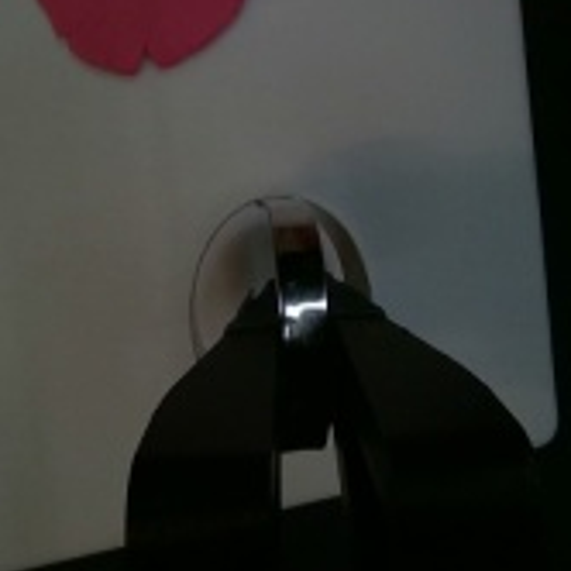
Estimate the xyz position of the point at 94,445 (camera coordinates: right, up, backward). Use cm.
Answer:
(-7.3, -4.6, -20.5)

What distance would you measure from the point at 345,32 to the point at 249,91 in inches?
1.48

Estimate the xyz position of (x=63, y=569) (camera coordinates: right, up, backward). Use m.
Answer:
(-0.089, -0.085, -0.216)

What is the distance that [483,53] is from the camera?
0.631ft

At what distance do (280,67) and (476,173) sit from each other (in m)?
0.077

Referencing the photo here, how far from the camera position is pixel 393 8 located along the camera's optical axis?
0.189 meters

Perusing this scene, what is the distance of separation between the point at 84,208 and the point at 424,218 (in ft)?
0.409

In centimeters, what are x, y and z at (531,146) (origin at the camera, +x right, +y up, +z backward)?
(9.1, 3.9, -19.9)

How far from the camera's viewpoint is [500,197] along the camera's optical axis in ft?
0.655

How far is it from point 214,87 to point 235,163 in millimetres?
21

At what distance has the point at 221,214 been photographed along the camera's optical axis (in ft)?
0.642

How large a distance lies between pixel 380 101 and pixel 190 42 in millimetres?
69

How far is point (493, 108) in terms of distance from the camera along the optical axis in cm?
19.5

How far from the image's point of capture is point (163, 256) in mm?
196

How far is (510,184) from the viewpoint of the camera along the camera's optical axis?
0.654 feet

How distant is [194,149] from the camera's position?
19.2 centimetres

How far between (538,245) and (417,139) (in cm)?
5.6

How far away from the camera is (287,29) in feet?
0.617
